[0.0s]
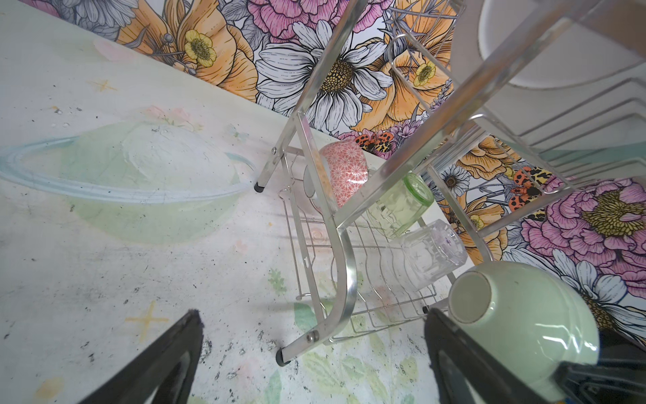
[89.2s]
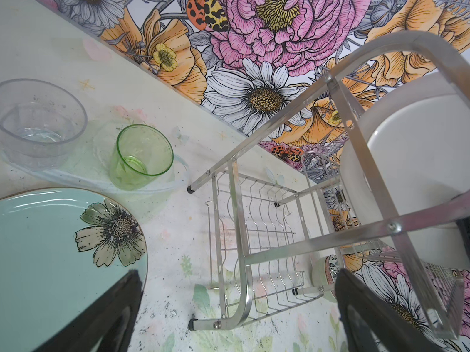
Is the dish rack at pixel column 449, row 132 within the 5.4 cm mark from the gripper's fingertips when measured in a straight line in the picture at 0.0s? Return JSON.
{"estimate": false}
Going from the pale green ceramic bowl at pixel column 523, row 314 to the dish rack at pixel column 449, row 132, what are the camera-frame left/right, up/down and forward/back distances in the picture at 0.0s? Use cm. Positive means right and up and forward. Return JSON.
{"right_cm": -9.8, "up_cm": 13.0, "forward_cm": -5.8}
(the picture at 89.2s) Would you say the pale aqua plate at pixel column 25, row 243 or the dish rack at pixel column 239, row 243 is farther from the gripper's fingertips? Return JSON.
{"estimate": "pale aqua plate"}
